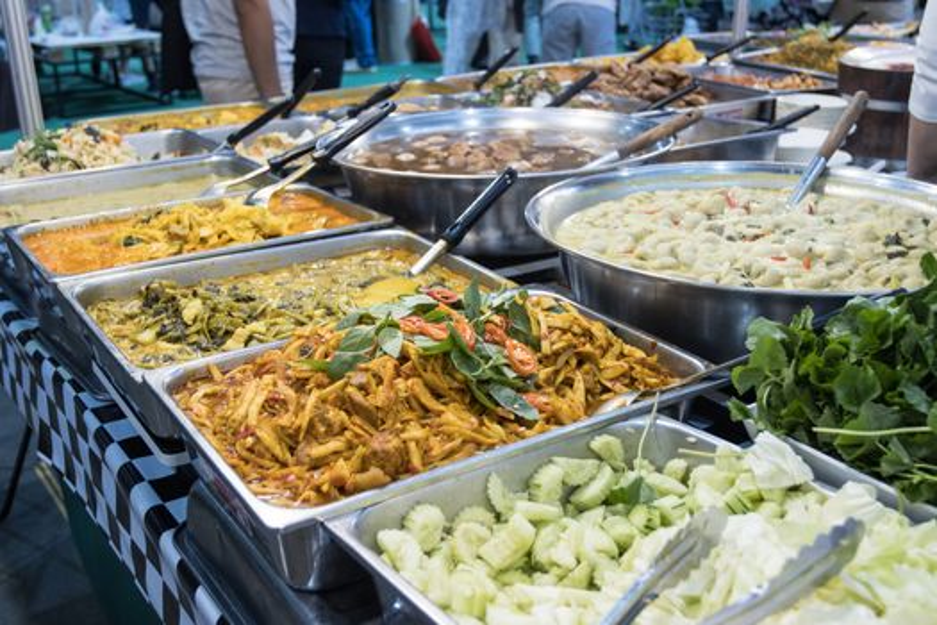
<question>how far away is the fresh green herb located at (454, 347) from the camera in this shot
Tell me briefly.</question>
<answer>4 ft or so.</answer>
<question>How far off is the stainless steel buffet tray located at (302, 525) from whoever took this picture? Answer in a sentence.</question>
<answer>Its depth is about 4 ft.</answer>
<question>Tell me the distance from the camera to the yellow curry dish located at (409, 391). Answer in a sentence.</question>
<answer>It's roughly 4 ft from the lens.</answer>
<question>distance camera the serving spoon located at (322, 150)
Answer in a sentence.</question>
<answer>Its depth is about 7 ft.</answer>
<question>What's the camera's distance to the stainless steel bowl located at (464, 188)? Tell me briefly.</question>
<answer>Around 6 ft.</answer>
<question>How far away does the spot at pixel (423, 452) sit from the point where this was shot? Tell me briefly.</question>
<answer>4 ft or so.</answer>
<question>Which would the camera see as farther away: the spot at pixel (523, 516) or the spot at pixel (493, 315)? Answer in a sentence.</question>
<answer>I think the spot at pixel (493, 315).</answer>
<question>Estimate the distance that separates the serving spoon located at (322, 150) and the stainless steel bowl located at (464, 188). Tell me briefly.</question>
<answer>Around 1 ft.</answer>
